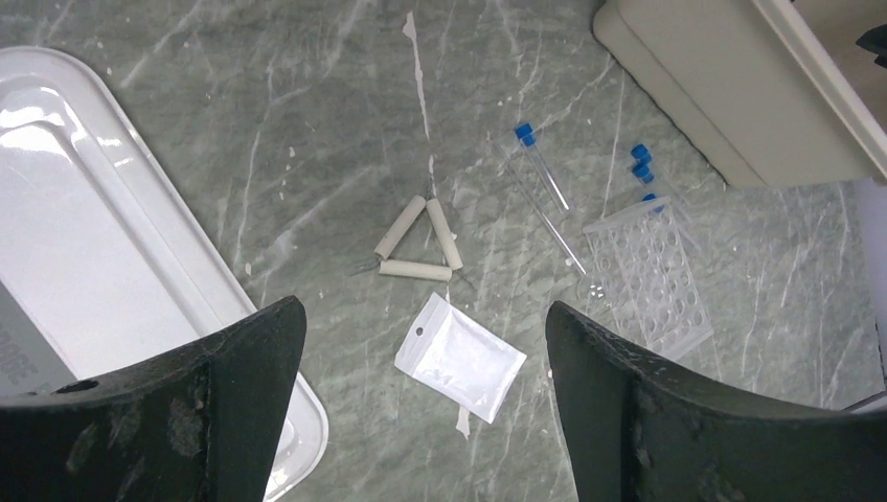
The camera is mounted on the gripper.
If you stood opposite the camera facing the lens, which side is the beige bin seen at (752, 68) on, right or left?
left
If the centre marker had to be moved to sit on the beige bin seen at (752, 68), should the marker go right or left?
right
